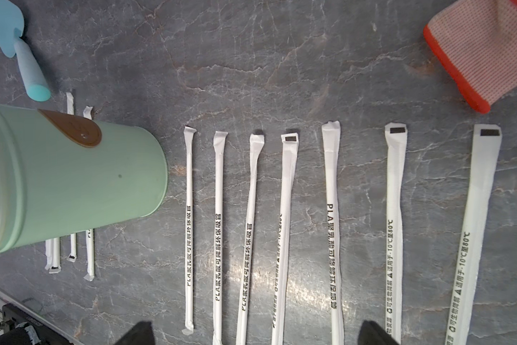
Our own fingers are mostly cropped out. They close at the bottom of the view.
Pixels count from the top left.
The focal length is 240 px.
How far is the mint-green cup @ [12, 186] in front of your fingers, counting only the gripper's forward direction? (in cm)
8.0 centimetres
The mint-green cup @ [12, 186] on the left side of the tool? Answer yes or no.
yes
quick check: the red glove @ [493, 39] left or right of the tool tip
right
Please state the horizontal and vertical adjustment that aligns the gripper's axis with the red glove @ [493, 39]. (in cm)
right: 15.5 centimetres, up: 10.6 centimetres
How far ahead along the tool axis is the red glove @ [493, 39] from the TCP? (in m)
0.123 metres
